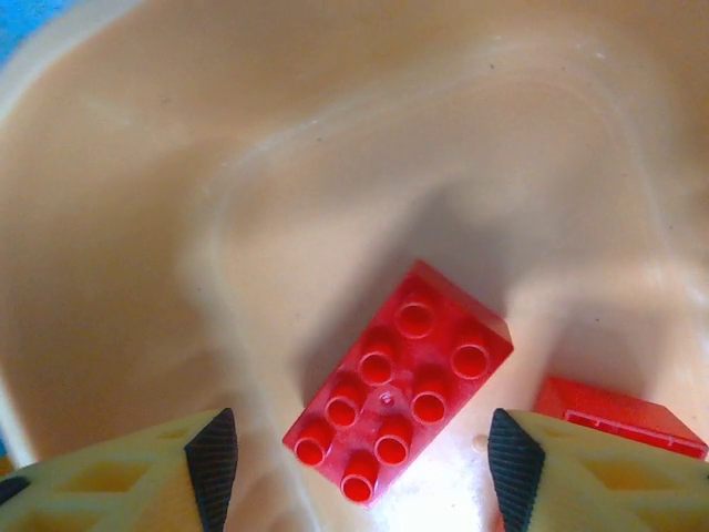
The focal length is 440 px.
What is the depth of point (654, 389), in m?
0.118
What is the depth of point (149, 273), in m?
0.112
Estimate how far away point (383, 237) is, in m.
0.126
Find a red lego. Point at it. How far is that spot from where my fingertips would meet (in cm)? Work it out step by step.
Where the fingertips would meet: pixel (362, 431), depth ≈ 9.3 cm
Red lego: pixel (399, 382), depth ≈ 11.4 cm
Ahead = object depth - fingertip depth = 11.4 - 9.3 = 2.1 cm
Right of the fingertips ≈ 1.0 cm
Down from the fingertips ≈ -0.5 cm
Total distance = √(ahead² + right² + down²) = √(2.1² + 1.0² + (-0.5)²) = 2.4 cm
